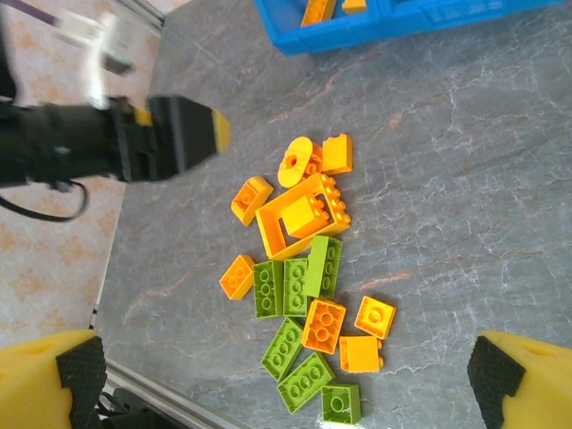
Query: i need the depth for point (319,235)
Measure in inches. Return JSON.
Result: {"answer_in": 15.9}
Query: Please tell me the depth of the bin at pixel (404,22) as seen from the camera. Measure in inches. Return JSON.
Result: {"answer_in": 14.8}
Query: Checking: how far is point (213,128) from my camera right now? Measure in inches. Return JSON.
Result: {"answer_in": 11.6}
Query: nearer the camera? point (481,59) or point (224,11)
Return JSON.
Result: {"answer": "point (481,59)"}
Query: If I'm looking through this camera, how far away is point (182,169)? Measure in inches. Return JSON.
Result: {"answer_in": 11.1}
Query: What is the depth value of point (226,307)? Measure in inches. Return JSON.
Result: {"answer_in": 19.4}
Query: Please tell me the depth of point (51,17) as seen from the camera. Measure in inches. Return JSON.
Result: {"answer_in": 27.0}
